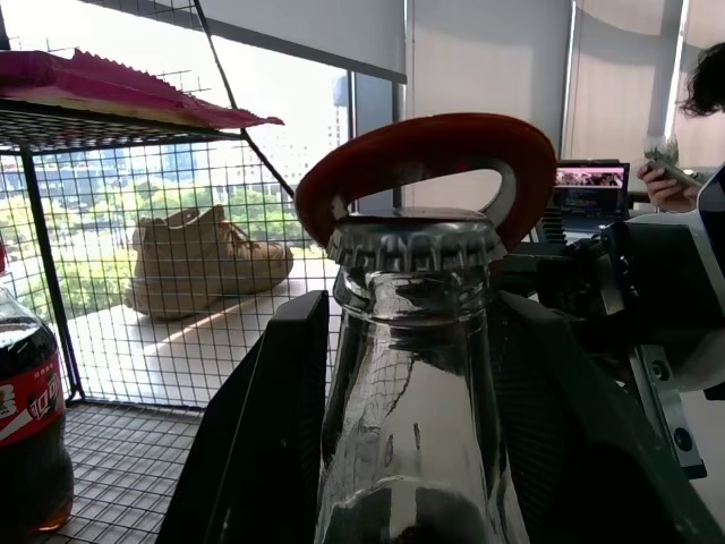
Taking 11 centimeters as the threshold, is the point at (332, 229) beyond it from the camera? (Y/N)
N

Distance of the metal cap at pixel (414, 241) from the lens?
about 7.5 centimeters

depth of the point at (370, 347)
about 8.4 centimeters

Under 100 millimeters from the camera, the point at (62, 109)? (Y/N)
N

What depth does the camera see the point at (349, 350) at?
about 8.8 centimeters

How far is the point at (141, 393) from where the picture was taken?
about 37.6 centimeters

